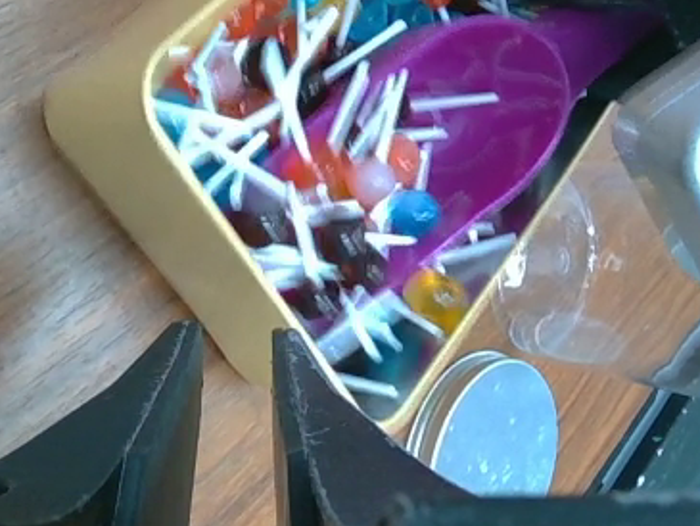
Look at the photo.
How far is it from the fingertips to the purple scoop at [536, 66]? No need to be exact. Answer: 134 mm
